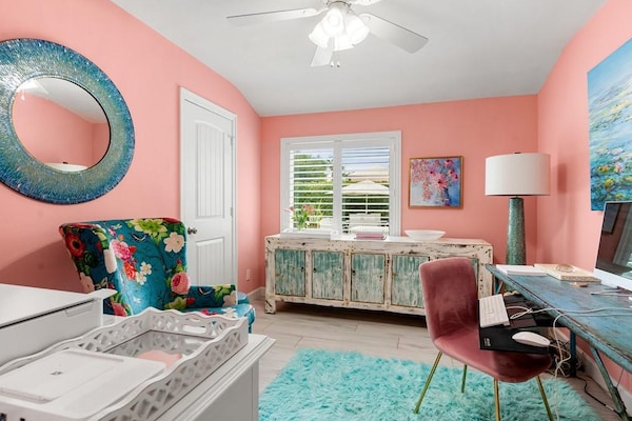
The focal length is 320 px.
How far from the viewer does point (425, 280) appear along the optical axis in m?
1.80

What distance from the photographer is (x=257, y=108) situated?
3.79 m

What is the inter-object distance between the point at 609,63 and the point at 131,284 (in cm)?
301

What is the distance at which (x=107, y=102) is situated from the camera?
6.63ft

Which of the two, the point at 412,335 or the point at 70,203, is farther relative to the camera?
the point at 412,335

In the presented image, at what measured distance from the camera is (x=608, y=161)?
73.3 inches

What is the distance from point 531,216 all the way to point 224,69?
3.27 m

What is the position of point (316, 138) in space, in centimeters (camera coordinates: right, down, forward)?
(1, -84, 374)

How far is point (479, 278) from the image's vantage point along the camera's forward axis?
2869mm

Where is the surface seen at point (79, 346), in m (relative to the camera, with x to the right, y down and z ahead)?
(-0.55, 0.32, 0.77)

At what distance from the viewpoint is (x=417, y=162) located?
11.2ft

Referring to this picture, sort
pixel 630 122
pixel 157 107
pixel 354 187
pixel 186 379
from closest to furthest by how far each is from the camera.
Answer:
pixel 186 379
pixel 630 122
pixel 157 107
pixel 354 187

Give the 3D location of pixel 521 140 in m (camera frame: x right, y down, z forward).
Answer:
(2.03, -0.69, 3.13)

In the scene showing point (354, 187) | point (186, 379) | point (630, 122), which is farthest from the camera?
point (354, 187)

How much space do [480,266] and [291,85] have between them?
2503 millimetres

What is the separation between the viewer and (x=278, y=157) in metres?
3.91

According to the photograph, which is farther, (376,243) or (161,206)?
(376,243)

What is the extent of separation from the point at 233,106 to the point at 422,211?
227 centimetres

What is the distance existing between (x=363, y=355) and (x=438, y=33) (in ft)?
8.22

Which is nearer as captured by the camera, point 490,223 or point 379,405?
point 379,405

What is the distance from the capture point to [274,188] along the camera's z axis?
3.93m

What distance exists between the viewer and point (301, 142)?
12.5 feet

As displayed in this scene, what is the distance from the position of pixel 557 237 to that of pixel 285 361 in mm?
2371
